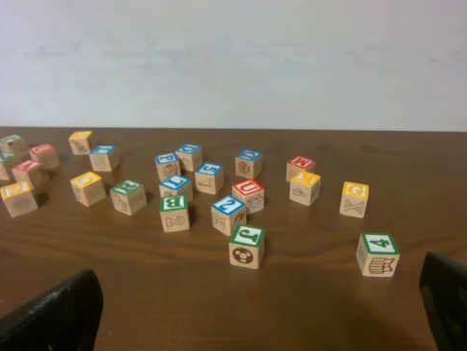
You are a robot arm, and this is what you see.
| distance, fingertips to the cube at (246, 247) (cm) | 21.7 |
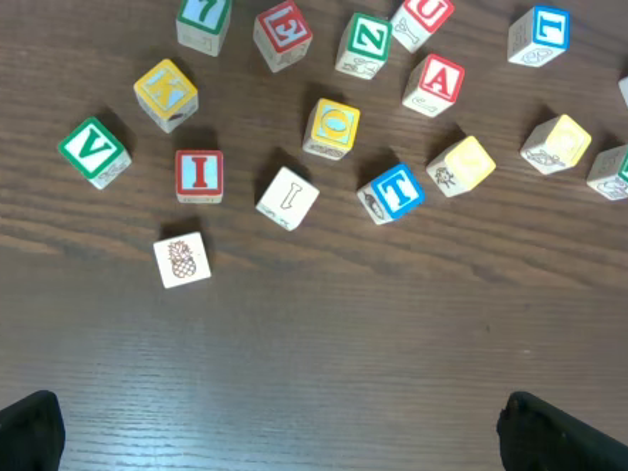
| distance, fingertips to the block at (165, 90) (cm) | 25.6 |
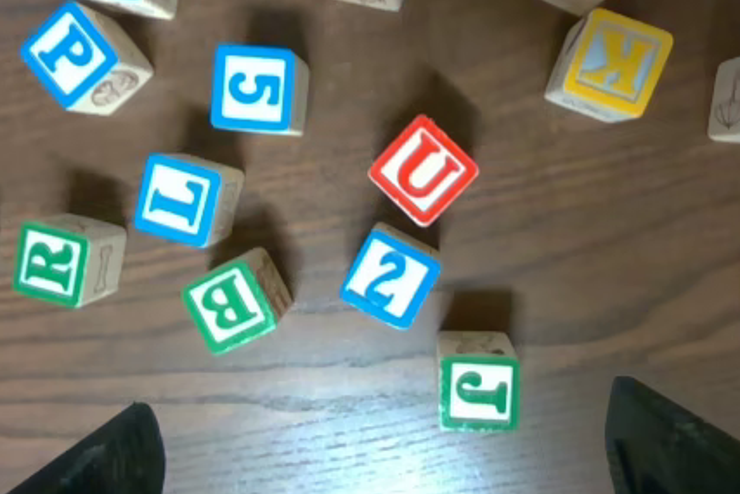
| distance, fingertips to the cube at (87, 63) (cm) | 18.5 |
